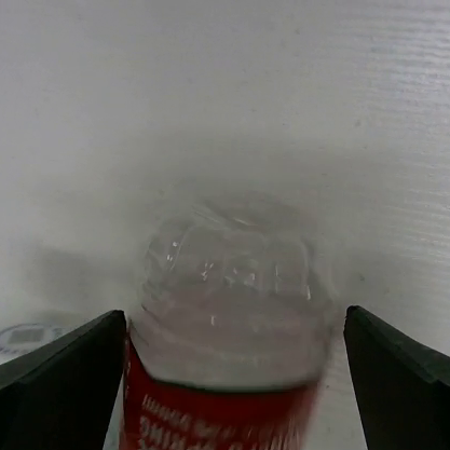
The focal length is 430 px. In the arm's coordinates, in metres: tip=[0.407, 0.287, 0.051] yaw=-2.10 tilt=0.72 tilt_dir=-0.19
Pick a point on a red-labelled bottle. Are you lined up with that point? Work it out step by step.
Red-labelled bottle: pixel (221, 399)
Going straight down, the gripper lands at: (235, 317)
Error right in the image: about 0.010 m (as if seen from straight overhead; perspective puts the point's pixel left of the landing spot)
Error up in the image: about -0.008 m
Image right, in the arm's axes = (cos(yaw), sin(yaw)) = (cos(-2.10), sin(-2.10)) = (-0.505, -0.863)
Image up, in the arm's axes = (-sin(yaw), cos(yaw)) = (0.863, -0.505)
Move = error right * image right + error up * image up = 0.010 * (-0.505, -0.863) + (-0.008) * (0.863, -0.505) = (-0.012, -0.005) m
Target = tip + move = (0.407, 0.287) + (-0.012, -0.005) = (0.395, 0.282) m
Distance to move = sqrt((-0.012)^2 + (-0.005)^2) = 0.013 m
Lined up (within 0.02 m)? 0.013 < 0.02, so yes
